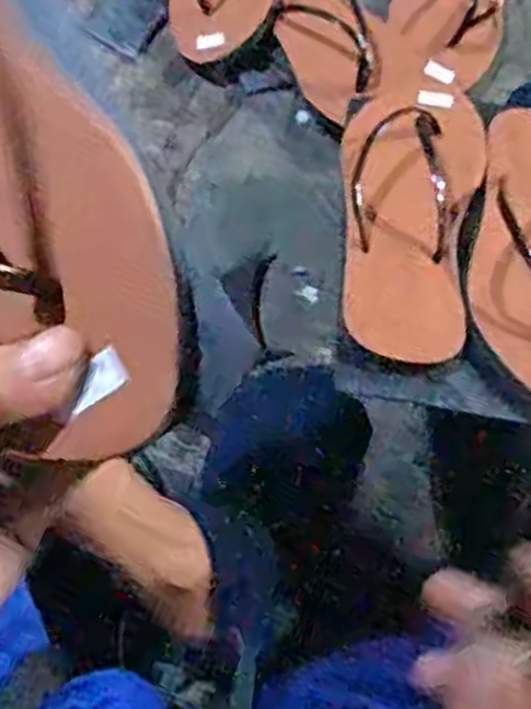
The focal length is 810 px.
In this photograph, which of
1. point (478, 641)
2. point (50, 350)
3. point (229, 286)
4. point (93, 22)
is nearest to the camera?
point (50, 350)

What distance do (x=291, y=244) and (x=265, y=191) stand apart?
0.056 m

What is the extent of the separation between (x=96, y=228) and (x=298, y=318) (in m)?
0.411

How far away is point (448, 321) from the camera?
0.487 m

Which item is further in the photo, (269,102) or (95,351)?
(269,102)

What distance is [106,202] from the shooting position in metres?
0.239

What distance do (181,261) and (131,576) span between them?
0.847 ft

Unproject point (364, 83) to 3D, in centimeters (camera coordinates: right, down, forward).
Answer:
(8.3, -22.8, 67.1)

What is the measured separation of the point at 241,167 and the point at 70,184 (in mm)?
462

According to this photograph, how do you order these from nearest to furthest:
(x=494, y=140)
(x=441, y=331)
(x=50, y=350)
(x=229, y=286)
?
(x=50, y=350) → (x=441, y=331) → (x=494, y=140) → (x=229, y=286)

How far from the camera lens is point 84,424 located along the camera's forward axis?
0.229 metres

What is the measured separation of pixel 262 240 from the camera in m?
0.668

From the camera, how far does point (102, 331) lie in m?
0.232

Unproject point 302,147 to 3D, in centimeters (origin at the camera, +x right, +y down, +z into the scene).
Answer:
(3.2, -18.0, 69.3)

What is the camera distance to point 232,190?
683mm

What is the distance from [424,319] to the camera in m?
0.490

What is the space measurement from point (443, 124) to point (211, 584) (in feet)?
1.161

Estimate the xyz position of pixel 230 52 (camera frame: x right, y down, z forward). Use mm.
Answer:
(-31, -269, 698)

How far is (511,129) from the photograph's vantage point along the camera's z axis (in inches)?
23.18

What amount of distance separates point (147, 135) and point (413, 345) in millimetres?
334

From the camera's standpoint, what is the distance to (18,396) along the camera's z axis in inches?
8.78

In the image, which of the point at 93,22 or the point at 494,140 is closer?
the point at 494,140

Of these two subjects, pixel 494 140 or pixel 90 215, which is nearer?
pixel 90 215
